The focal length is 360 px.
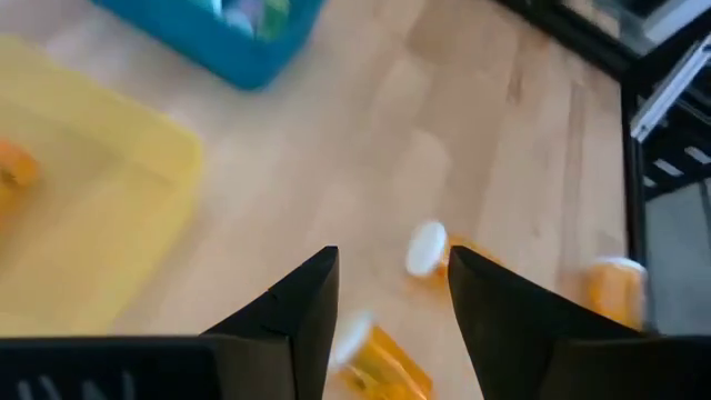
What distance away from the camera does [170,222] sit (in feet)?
0.814

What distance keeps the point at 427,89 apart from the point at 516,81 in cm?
15.6

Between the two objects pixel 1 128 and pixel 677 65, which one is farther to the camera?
pixel 677 65

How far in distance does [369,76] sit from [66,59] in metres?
0.260

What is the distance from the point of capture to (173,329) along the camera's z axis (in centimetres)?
22.4

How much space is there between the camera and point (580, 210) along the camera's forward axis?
41.8 centimetres

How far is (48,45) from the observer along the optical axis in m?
0.269

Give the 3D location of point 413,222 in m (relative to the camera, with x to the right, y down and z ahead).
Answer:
(0.050, 0.017, 0.324)

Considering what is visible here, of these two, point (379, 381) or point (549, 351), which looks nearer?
point (549, 351)

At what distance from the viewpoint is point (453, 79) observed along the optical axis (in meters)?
0.433

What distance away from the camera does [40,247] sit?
0.215 meters

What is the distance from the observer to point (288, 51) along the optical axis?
0.302 m

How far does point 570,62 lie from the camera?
1.843 feet

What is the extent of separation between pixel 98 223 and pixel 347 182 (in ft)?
0.601

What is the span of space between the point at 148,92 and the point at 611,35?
719 millimetres

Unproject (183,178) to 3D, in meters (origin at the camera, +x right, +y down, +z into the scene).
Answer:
(-0.129, -0.018, 0.264)

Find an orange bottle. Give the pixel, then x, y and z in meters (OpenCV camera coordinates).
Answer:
(384, 361), at (0.019, 0.112, 0.253)

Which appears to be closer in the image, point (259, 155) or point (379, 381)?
point (379, 381)
